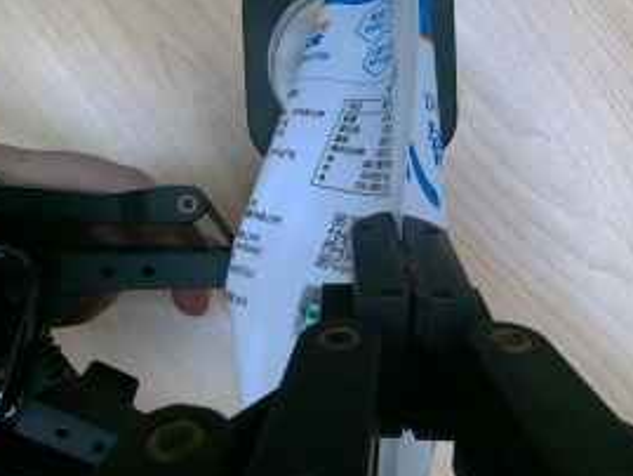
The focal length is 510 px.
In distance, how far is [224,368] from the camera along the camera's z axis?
27.1 cm

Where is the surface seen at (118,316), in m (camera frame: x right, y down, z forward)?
(-0.102, 0.041, 0.272)

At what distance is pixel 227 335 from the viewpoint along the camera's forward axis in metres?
0.269

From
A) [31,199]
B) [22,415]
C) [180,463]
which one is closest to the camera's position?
[180,463]

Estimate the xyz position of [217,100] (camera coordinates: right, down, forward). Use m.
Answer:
(-0.050, -0.070, 0.263)

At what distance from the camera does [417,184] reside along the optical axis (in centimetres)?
12.1

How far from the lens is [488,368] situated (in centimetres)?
6.5

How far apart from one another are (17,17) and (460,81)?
22.5 cm

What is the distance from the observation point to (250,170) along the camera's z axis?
0.867ft

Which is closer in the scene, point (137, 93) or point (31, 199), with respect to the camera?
point (31, 199)

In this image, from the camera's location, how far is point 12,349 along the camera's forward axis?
0.126 metres

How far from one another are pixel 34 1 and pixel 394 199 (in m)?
0.242

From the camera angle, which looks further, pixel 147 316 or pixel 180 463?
pixel 147 316

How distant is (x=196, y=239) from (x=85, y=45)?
156mm

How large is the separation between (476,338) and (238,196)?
0.206 meters

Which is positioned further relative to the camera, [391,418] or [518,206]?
[518,206]

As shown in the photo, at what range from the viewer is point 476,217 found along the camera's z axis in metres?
0.260

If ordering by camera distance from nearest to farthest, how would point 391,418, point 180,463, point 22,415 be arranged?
point 180,463, point 391,418, point 22,415

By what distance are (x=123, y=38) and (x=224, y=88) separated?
0.056m

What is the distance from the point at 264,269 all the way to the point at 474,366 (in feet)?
0.253

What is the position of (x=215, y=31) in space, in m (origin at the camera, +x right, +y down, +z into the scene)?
(-0.050, -0.104, 0.261)

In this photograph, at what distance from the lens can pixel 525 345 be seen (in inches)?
2.75

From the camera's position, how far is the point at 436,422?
0.270 ft
